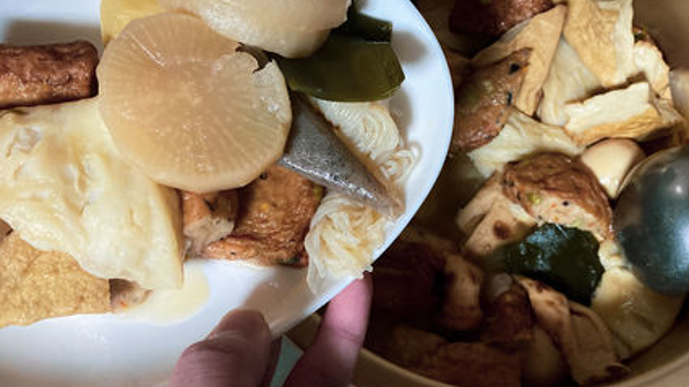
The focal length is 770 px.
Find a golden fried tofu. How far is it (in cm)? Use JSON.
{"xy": [621, 115], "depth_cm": 40.8}
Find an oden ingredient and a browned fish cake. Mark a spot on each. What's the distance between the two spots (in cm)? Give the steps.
Oden ingredient: at (192, 104), depth ≈ 27.6 cm
Browned fish cake: at (456, 360), depth ≈ 36.0 cm
Difference across the image ≈ 15.0 cm
Depth difference = 36.0 - 27.6 = 8.4 cm
Total distance = √(difference across the image² + depth difference²) = √(15.0² + 8.4²) = 17.2 cm
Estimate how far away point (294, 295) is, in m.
0.32
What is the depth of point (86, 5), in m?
0.33
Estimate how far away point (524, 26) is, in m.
0.41
